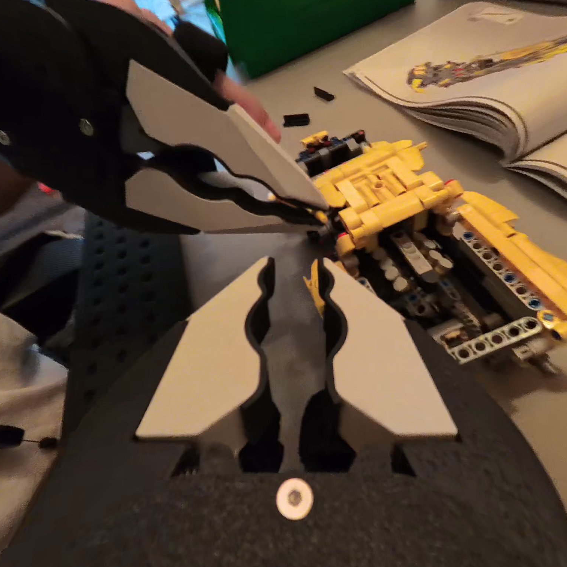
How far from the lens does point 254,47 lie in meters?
0.425

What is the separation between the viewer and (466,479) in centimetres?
5.3

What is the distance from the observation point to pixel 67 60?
0.412ft

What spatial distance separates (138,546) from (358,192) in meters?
0.173

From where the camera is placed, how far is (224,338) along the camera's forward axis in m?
0.089

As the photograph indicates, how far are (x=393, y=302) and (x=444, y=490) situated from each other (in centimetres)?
12.1

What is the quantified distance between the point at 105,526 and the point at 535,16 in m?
0.529

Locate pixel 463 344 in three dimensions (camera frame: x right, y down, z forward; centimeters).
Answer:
(9.0, 3.1, 14.3)

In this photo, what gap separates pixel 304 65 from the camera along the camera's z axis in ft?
1.424

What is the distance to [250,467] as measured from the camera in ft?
0.565

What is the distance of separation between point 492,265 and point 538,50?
25.3 centimetres

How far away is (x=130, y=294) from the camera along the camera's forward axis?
256mm

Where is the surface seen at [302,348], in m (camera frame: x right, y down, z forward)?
(0.014, 0.046, 0.204)

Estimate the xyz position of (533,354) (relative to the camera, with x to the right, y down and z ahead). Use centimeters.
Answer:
(11.2, 3.2, 12.7)

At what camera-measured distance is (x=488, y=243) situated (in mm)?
154

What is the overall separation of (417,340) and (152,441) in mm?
71

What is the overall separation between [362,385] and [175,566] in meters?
0.048

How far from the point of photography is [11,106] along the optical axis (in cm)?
13.9
